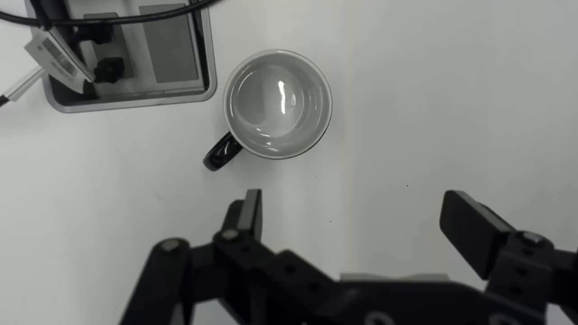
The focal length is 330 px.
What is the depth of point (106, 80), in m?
0.320
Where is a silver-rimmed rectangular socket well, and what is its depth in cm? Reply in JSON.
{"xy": [170, 54], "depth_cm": 32.7}
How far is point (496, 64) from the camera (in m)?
0.352
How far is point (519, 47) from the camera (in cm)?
35.1
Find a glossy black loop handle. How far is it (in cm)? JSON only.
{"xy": [222, 152], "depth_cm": 25.8}
